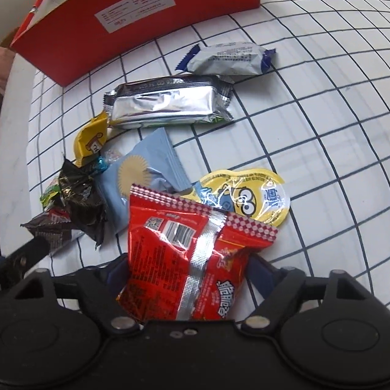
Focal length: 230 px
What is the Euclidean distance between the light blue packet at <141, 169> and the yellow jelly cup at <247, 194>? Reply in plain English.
The distance is about 83 mm.
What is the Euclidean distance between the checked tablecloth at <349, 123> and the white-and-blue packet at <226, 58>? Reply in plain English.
The distance is about 118 mm.
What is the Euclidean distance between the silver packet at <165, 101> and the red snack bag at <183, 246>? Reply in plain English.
The distance is about 124 mm.
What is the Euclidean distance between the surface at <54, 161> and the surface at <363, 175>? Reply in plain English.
The distance is about 314 mm.
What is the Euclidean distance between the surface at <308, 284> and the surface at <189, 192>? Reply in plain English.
The distance is about 117 mm.
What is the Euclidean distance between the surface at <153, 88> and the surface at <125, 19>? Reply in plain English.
The distance is about 105 mm.
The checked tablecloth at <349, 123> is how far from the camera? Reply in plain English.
Around 158 mm.
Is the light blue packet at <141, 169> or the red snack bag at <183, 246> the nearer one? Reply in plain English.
The red snack bag is nearer the lens.
